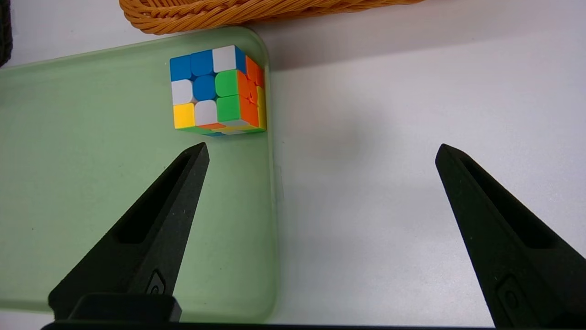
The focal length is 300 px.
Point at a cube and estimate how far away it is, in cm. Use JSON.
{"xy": [218, 96], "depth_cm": 21.8}
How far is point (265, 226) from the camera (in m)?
0.268
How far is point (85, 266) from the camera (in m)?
0.070
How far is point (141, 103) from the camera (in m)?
0.304
